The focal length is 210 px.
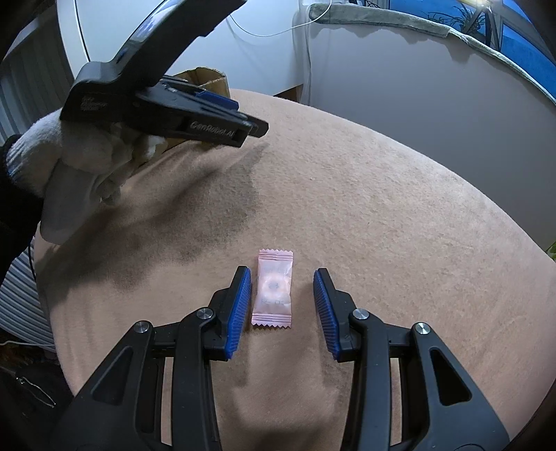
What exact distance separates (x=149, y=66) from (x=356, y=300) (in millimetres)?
176

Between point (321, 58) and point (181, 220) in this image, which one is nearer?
point (181, 220)

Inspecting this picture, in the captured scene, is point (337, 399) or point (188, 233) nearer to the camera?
point (337, 399)

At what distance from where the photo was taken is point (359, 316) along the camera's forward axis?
0.073 metres

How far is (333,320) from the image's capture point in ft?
0.245

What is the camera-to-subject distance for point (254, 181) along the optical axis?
181 mm

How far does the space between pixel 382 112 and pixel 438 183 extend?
511mm

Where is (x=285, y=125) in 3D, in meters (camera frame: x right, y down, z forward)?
(0.007, -0.111, 0.235)

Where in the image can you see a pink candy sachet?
(274,288)

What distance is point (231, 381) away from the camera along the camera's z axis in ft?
0.302

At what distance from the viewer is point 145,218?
16.8cm

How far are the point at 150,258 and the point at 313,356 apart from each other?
134mm

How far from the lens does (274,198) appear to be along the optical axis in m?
0.168

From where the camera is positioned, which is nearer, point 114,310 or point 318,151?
point 114,310

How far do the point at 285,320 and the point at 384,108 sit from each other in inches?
25.93

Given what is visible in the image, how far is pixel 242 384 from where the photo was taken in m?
0.091

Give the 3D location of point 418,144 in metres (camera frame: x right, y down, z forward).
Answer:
(0.424, -0.229, 0.524)

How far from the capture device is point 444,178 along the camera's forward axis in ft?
0.551
